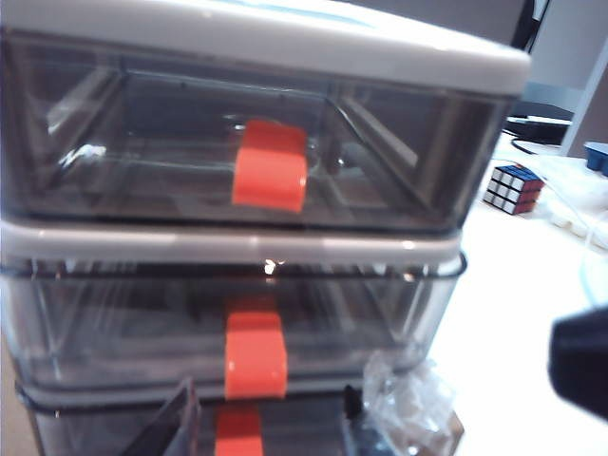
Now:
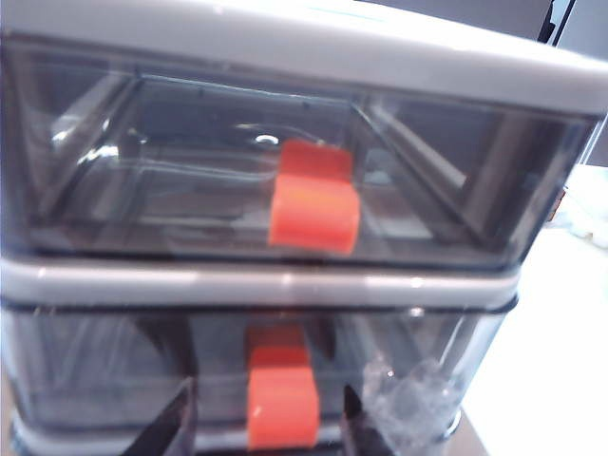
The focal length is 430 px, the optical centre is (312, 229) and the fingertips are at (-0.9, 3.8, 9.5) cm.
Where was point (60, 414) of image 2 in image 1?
[58, 374]
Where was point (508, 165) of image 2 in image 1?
[448, 144]
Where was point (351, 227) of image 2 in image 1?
[299, 186]
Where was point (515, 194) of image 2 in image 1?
[455, 169]
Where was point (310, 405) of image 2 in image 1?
[278, 358]
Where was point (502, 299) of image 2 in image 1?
[449, 261]
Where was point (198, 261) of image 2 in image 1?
[177, 225]
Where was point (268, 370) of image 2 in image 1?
[243, 329]
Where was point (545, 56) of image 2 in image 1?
[469, 47]
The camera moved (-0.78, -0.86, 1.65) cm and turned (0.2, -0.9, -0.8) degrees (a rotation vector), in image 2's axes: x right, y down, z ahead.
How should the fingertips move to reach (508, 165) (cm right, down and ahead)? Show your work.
Same point in image 1: (448, 144)
Lens distortion: small
Corrected for the turn = (448, 144) rotated by (-0.2, 0.9, 0.8) degrees = (457, 147)
Shift in x = 457 - 508 = -51 px
Pixels from centre = 457 - 312 = 145 px
Depth = (focal length * move right - pixels from centre * move ahead) / shift = (430 * (-0.78) - 145 * 1.65) / (-51) = (-335.4 - 239.25) / (-51) = -574.65 / (-51) = 11.3 cm
Right of the camera = (x - centre x) * depth / focal length = (508 - 312) * 11.3 / 430 = 5.2 cm
Down from the camera = (y - centre y) * depth / focal length = (165 - 229) * 11.3 / 430 = -1.7 cm
From the fingertips = (right, down, depth) - fingertips = (5.2, -1.7, 11.3) - (-0.9, 3.8, 9.5) = (6.1, -5.5, 1.8) cm
Is that point where the fingertips would close? no
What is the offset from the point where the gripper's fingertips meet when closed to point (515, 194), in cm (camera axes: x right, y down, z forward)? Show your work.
Same point in image 1: (455, 169)
Lens distortion: small
Corrected for the turn = (455, 169) rotated by (-0.2, 0.9, 0.8) degrees = (463, 172)
Shift in x = 463 - 515 = -52 px
Pixels from centre = 463 - 312 = 151 px
Depth = (focal length * move right - pixels from centre * move ahead) / shift = (430 * (-0.78) - 151 * 1.65) / (-52) = (-335.4 - 249.15) / (-52) = -584.55 / (-52) = 11.2 cm
Right of the camera = (x - centre x) * depth / focal length = (515 - 312) * 11.2 / 430 = 5.3 cm
Down from the camera = (y - centre y) * depth / focal length = (194 - 229) * 11.2 / 430 = -0.9 cm
From the fingertips = (right, down, depth) - fingertips = (5.3, -0.9, 11.2) - (-0.9, 3.8, 9.5) = (6.2, -4.7, 1.7) cm
Is that point where the fingertips would close? no
